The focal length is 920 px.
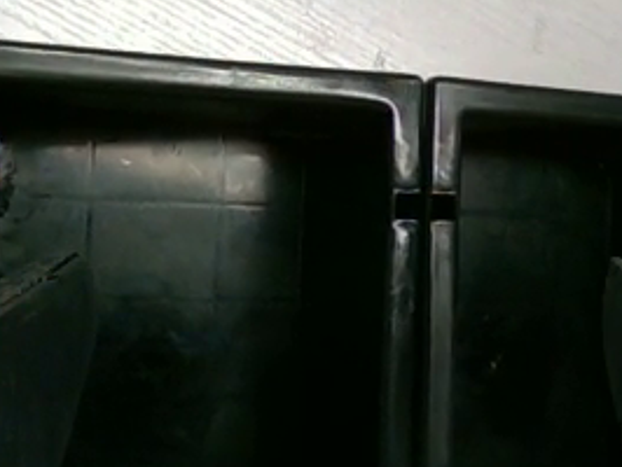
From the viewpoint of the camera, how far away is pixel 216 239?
0.994ft

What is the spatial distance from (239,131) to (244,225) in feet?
0.101

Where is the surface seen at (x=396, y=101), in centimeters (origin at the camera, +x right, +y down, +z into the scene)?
(2.2, -3.4, 23.7)

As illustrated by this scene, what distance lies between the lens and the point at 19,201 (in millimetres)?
286

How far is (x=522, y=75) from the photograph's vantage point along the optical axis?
13.14 inches

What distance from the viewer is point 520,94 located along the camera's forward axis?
0.807 feet

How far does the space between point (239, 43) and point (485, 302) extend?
0.412 feet

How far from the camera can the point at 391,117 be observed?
237mm

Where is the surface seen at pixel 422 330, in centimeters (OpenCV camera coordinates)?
(2.9, 2.5, 24.1)

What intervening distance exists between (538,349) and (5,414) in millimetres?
248

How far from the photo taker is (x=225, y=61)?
225 millimetres

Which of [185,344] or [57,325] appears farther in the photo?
[185,344]

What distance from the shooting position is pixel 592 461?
343 millimetres

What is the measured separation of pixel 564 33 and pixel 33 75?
0.679ft

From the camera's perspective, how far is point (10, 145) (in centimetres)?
28.4

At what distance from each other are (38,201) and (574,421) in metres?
0.205

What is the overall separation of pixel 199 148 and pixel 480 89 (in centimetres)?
10.1

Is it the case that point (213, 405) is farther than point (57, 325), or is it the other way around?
point (213, 405)

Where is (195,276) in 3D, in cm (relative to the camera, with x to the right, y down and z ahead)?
(-3.7, 1.4, 30.2)

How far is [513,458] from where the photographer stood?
33.3 centimetres
